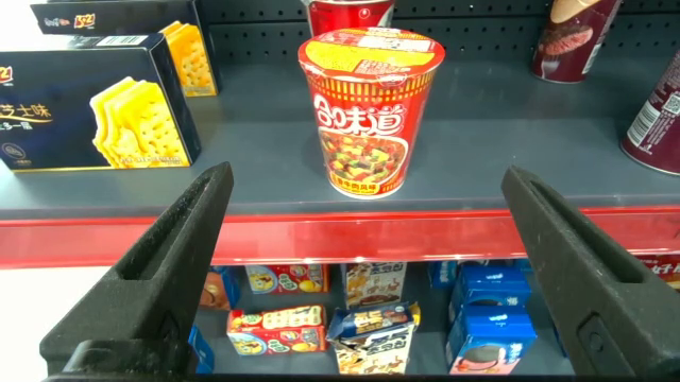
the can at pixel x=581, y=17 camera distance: 14 inches
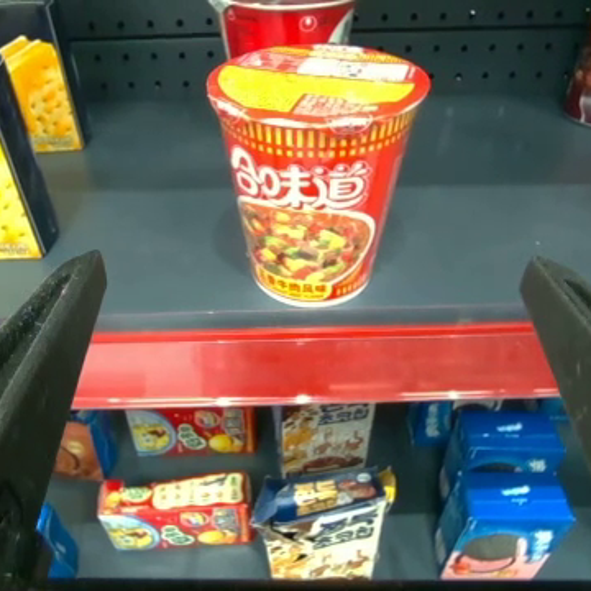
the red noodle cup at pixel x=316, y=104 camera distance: 8 inches
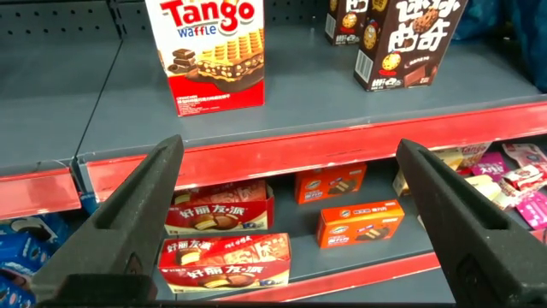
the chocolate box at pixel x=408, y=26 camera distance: 11 inches
